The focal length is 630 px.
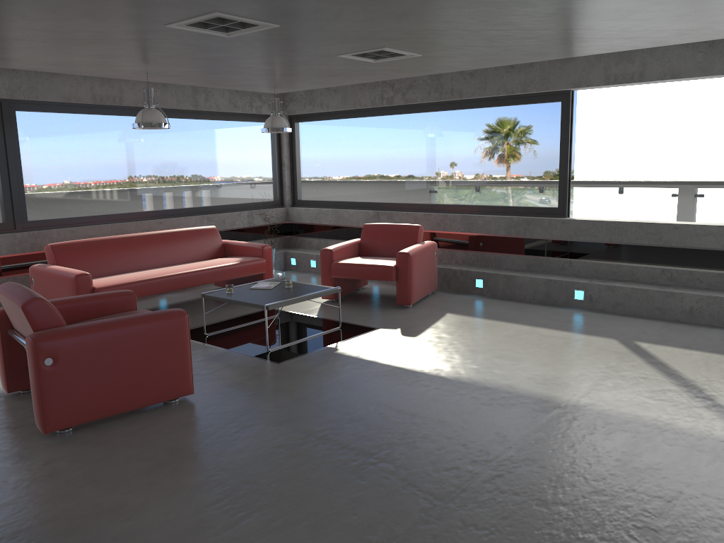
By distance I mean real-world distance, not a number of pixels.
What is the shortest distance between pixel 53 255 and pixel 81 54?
7.65ft

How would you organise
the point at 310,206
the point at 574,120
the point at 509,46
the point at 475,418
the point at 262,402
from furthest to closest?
the point at 574,120 → the point at 310,206 → the point at 509,46 → the point at 262,402 → the point at 475,418

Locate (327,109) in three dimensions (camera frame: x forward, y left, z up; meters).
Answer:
(9.56, 0.53, 2.46)

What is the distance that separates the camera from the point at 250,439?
3.89 metres

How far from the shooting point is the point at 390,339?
603 cm

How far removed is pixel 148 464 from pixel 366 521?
1.39 m

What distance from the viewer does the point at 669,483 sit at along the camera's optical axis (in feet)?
10.7

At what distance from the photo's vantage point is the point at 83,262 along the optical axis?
6912 millimetres

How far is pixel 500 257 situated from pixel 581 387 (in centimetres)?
356

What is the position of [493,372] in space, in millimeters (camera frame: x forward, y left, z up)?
(5011, -1054, -811)

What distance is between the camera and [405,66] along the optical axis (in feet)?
21.0

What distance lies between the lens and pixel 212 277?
726 cm

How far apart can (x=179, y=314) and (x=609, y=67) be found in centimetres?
535

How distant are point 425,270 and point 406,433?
12.6ft

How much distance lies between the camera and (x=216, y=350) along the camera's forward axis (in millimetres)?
5782

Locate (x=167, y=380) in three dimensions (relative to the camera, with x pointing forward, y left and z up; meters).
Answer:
(4.41, 1.37, -0.77)

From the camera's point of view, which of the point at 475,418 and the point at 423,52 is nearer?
the point at 475,418

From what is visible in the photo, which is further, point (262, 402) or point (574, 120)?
point (574, 120)

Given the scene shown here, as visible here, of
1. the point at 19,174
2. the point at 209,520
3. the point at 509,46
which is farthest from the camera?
the point at 19,174

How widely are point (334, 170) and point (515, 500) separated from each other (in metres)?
7.40

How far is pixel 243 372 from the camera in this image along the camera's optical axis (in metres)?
5.14

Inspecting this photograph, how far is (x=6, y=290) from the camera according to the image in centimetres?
431

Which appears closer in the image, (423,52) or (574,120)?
(423,52)
